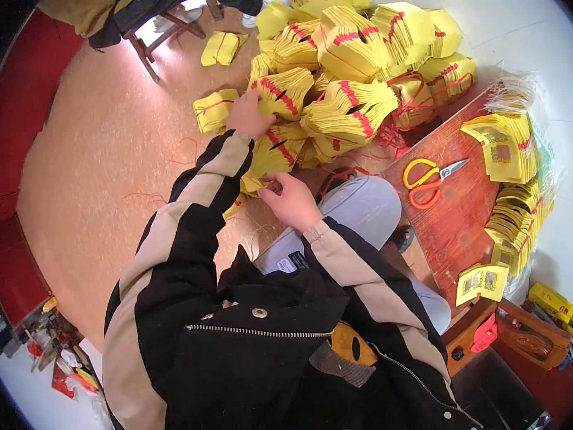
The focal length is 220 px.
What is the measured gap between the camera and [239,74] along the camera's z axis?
783 mm

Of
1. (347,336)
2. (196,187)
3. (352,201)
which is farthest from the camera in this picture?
(352,201)

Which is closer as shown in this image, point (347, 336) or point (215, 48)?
point (347, 336)

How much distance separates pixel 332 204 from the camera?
427 millimetres

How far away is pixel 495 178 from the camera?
406 mm

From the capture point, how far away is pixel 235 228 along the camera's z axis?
92.6cm

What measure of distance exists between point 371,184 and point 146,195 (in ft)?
3.15

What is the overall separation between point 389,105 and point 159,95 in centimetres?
94.7

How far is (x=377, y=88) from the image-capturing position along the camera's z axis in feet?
1.18

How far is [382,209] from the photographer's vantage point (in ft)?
1.27

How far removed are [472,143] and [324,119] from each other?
17.04 inches

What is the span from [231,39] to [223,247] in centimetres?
88.8

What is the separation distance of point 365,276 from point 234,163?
29.8 centimetres

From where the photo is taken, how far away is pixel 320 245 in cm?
34.5

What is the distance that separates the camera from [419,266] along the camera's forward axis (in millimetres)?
979

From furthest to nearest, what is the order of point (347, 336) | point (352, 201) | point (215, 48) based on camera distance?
point (215, 48), point (352, 201), point (347, 336)

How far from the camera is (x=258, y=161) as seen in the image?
53.4cm

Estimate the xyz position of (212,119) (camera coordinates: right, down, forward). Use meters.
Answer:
(-0.273, -0.344, 0.711)

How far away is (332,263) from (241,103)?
14.91 inches

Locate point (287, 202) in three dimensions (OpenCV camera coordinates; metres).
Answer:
(0.002, -0.023, 0.385)

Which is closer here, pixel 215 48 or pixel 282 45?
pixel 282 45

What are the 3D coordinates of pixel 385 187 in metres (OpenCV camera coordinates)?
(0.199, -0.056, 0.411)

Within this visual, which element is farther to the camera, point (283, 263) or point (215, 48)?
point (215, 48)
